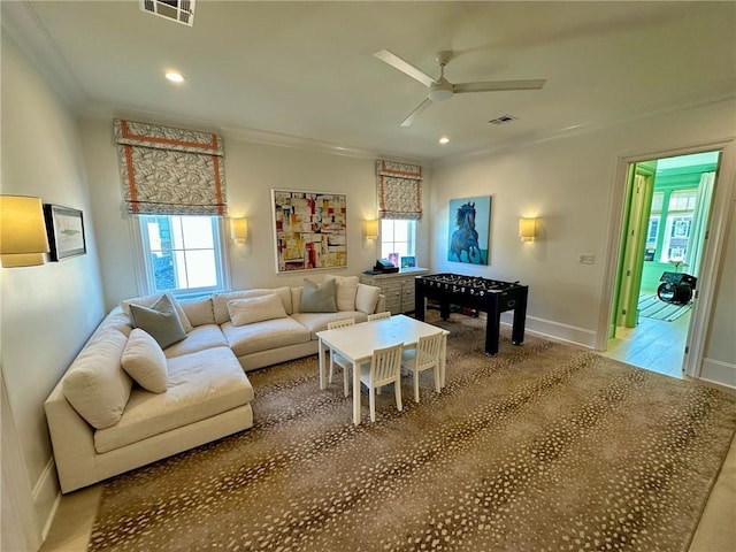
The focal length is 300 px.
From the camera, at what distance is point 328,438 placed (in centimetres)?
231

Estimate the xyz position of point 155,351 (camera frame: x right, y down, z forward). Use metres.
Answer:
(-1.66, 0.59, 2.38)

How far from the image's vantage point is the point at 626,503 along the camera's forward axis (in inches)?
69.9

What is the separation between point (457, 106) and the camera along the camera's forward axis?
10.6 ft

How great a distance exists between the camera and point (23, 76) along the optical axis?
2.03 meters

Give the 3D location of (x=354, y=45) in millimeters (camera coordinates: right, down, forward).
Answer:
(-95, -1664, 2186)

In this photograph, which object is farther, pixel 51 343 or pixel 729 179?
pixel 729 179

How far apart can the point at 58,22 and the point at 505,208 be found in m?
5.01

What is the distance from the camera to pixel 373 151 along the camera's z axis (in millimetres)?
5062

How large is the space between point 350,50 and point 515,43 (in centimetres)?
119

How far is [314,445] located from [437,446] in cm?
91

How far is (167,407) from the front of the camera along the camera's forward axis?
2070 millimetres

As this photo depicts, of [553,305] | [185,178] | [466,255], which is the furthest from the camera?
[466,255]

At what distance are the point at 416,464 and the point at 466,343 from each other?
2.30m

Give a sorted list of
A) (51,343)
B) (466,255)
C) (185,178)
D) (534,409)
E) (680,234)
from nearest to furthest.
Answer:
(51,343) → (534,409) → (185,178) → (466,255) → (680,234)

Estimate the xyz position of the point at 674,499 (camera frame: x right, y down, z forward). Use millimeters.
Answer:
(1823, 1330, 1802)

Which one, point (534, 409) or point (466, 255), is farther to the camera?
point (466, 255)

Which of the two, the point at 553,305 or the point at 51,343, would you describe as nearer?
the point at 51,343

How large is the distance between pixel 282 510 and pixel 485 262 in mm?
4443

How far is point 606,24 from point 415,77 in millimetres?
1233

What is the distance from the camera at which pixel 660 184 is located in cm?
673

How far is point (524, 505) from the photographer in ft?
5.76

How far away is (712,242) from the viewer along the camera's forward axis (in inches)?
118
